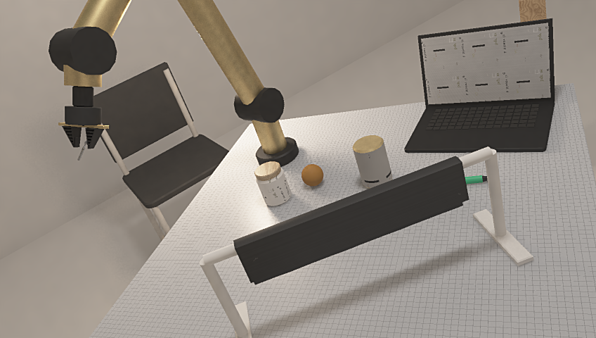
[request] From the camera's point of view, is the can at (372, 160) more than 3 m away? (yes/no)
[reply] No.
[request] Using depth, how far is the jar at (273, 184) from the point at (237, 306) in m?
[reply] 0.34 m.
[request] Which is at a greater distance from the camera, the point at (237, 306) or the jar at (273, 184)?
[reply] The jar at (273, 184).
[request] Which one's further back, the point at (471, 274) or the point at (274, 117)?
[reply] The point at (274, 117).
[request] what depth is the ball at (312, 174) at
I need it in m.
[reply] 1.29 m.
